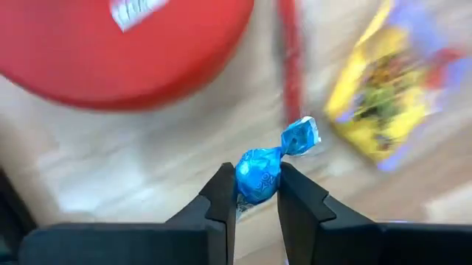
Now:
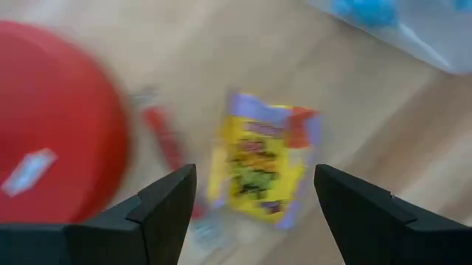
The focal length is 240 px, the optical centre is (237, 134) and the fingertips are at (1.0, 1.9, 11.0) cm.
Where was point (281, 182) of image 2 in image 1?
[401, 119]
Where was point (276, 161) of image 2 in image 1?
[404, 94]
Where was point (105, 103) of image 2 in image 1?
out of view
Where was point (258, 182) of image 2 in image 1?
[385, 110]
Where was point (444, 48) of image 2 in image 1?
out of view
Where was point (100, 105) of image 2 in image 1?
out of view
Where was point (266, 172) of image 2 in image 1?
[395, 102]
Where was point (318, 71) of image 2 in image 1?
out of view
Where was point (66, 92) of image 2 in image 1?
out of view
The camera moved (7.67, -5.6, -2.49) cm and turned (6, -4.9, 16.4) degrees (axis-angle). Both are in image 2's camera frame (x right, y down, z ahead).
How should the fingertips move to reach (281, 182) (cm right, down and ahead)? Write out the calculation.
Same point in image 1: (401, 119)
Lens distortion: small
With the camera's turn undone = (401, 119) rotated by (-6, 4.9, -16.4) degrees = (422, 93)
Parallax in x = 422 - 281 = 141 px
Pixels from centre = 422 - 237 = 185 px
Depth = (focal length × move right - pixels from centre × move ahead) / parallax = (240 × 7.67 - 185 × (-2.49)) / 141 = (1840.8 - (-460.65)) / 141 = 2301.45 / 141 = 16.3 cm
Right of the camera = (x - centre x) × depth / focal length = (281 - 237) × 16.3 / 240 = 3.0 cm
Down from the camera = (y - centre y) × depth / focal length = (182 - 134) × 16.3 / 240 = 3.3 cm
Offset = (right, down, depth) - fingertips = (3.0, 3.3, 16.3) - (1.0, 1.9, 11.0) = (2.0, 1.4, 5.3) cm
Would closing now pinch that exact spot? no
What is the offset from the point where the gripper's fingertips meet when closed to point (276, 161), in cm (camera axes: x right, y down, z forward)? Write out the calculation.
Same point in image 1: (404, 94)
Lens distortion: small
With the camera's turn undone = (404, 94) rotated by (-6, 4.9, -16.4) degrees = (416, 67)
Parallax in x = 416 - 276 = 140 px
Pixels from centre = 416 - 237 = 179 px
Depth = (focal length × move right - pixels from centre × move ahead) / parallax = (240 × 7.67 - 179 × (-2.49)) / 140 = (1840.8 - (-445.71)) / 140 = 2286.51 / 140 = 16.3 cm
Right of the camera = (x - centre x) × depth / focal length = (276 - 237) × 16.3 / 240 = 2.6 cm
Down from the camera = (y - centre y) × depth / focal length = (161 - 134) × 16.3 / 240 = 1.8 cm
Offset = (right, down, depth) - fingertips = (2.6, 1.8, 16.3) - (1.0, 1.9, 11.0) = (1.6, -0.1, 5.3) cm
Would closing now pinch that exact spot? no
